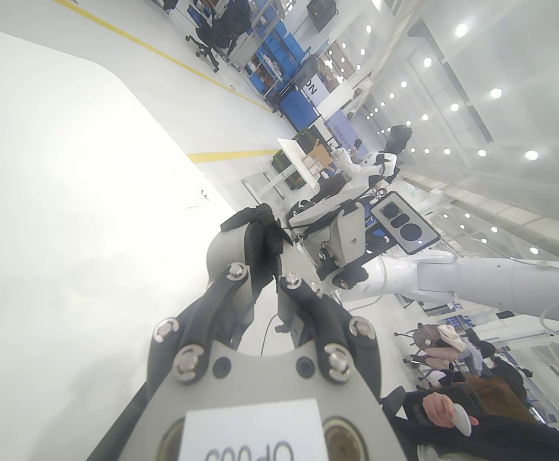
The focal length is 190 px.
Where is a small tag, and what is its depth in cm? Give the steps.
Pixel: (282, 431)
Opposite edges: (184, 430), (322, 430)
Size in the image = 322 − 184 = 138 px
True size ≈ 3.4 cm
Depth = focal length × true size ÷ size in the image = 190 × 3.4 ÷ 138 = 4.7 cm
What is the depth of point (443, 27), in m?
3.824
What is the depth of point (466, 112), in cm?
430.6
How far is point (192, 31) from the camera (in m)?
3.665
